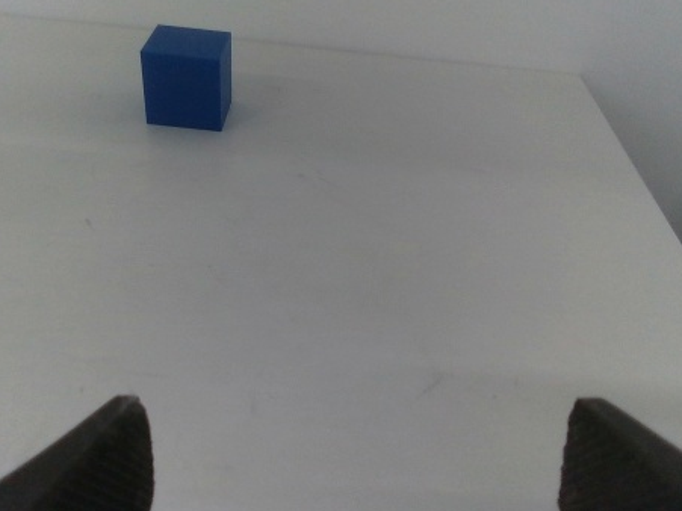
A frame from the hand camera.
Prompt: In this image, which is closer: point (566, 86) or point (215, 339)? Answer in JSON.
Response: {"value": "point (215, 339)"}

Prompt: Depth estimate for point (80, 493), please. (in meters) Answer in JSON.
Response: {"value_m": 0.087}

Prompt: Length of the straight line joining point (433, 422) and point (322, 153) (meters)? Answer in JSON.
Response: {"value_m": 0.230}

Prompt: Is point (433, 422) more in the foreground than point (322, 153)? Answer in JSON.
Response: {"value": true}

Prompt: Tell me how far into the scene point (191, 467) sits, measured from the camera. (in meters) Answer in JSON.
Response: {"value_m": 0.261}

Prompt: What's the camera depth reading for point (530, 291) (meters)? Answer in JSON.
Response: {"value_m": 0.374}

